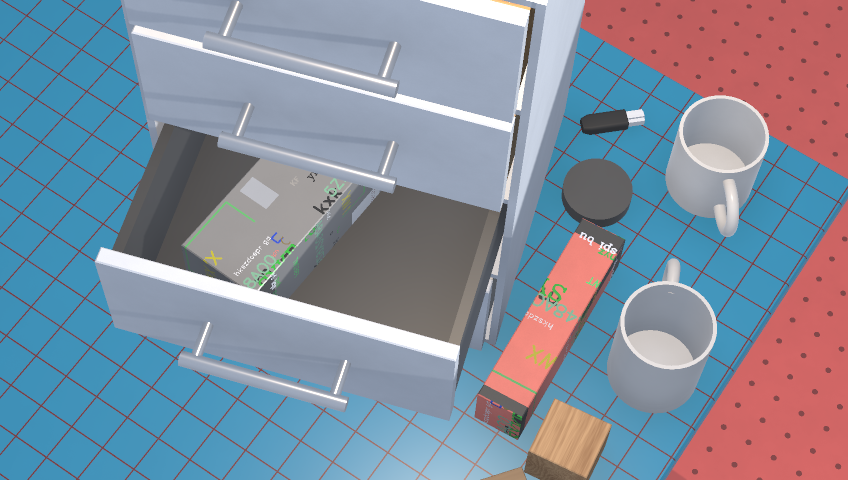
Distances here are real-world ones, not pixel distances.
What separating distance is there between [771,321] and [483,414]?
3.614 ft

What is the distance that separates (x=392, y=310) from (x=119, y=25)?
0.434 meters

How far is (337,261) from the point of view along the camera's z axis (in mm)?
1347

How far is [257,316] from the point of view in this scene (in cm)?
122.5

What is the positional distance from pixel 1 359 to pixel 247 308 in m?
0.319

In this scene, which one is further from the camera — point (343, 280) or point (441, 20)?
point (343, 280)

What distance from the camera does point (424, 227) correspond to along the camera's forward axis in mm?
1362

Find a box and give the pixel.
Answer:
[549, 329]

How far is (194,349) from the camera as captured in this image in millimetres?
1250

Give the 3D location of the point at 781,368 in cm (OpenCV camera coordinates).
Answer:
(47.8, 17.2, 239.9)

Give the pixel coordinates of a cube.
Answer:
(567, 444)

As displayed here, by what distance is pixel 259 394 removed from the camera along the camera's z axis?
4.706 feet

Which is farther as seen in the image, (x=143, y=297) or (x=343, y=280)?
(x=343, y=280)

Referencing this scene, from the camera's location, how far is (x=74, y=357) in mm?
1445

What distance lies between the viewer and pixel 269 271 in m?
1.270

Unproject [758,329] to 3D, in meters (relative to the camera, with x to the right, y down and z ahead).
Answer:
(0.275, 0.073, 1.472)

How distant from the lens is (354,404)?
1433mm

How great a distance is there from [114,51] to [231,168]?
0.847 feet
